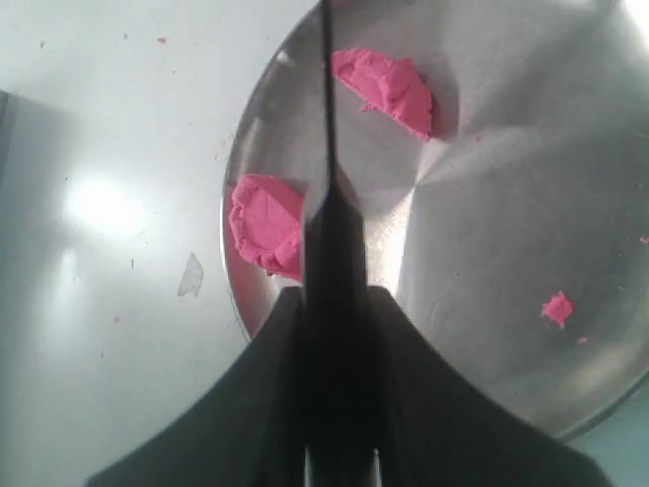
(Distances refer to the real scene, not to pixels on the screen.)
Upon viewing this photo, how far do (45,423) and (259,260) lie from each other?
0.272m

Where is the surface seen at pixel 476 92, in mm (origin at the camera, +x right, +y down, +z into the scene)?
(76, -64, 250)

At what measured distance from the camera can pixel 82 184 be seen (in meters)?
0.453

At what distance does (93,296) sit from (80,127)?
172 millimetres

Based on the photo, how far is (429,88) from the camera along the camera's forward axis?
26.5 cm

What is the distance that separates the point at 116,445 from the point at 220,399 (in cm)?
33.6

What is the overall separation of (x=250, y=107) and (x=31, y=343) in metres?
0.302

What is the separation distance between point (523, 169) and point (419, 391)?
181mm

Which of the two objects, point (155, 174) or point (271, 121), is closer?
point (271, 121)

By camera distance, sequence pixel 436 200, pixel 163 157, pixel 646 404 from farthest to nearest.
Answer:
pixel 163 157 → pixel 436 200 → pixel 646 404

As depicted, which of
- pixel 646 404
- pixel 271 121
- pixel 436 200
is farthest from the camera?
pixel 271 121

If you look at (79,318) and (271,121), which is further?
(79,318)

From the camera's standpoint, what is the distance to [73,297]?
42.3 cm

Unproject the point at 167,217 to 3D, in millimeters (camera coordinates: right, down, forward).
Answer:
(-117, -3, 376)

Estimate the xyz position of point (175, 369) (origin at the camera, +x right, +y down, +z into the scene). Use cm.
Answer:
(-9.8, 9.9, 33.6)

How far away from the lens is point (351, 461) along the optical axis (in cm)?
10.1

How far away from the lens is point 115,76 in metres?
0.464

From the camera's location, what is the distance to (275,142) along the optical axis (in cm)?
32.0

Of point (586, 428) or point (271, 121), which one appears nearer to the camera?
point (586, 428)

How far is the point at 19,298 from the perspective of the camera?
473 millimetres

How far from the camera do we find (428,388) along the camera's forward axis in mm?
75

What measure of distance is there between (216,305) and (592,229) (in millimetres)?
222

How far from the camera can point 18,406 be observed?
1.434ft
